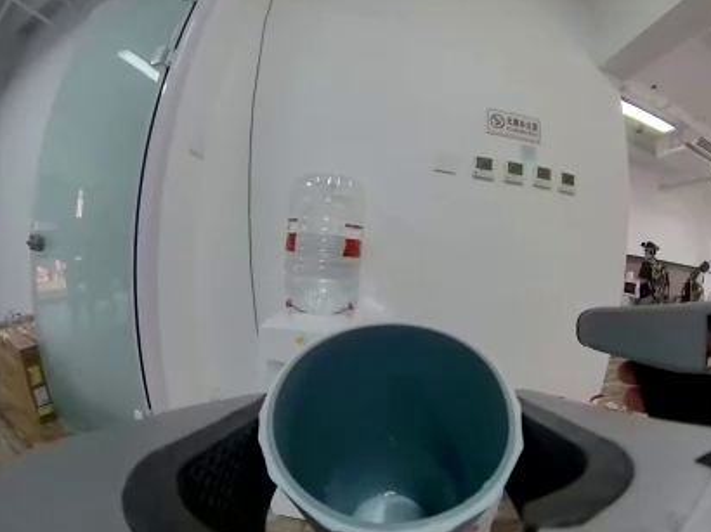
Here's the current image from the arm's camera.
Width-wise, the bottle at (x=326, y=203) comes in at 0.229 m.
